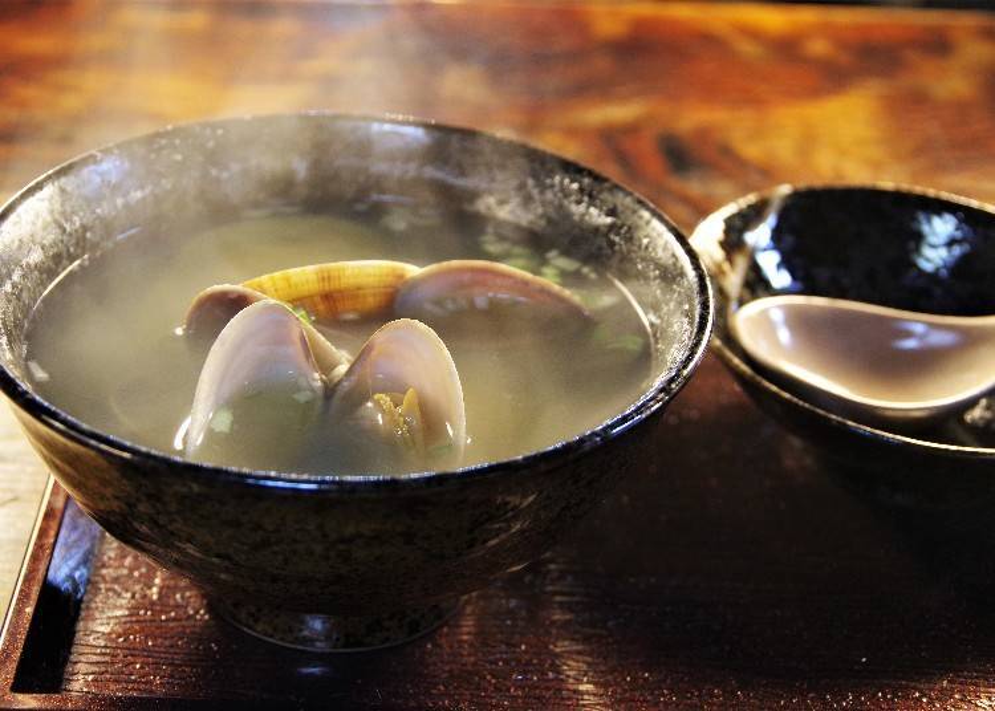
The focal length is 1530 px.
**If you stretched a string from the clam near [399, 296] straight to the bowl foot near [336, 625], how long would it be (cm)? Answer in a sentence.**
They're about 7.0 cm apart.

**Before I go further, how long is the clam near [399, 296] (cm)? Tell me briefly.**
around 7.7 cm

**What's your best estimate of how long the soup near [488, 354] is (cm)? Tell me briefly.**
Estimated 12.4 cm.

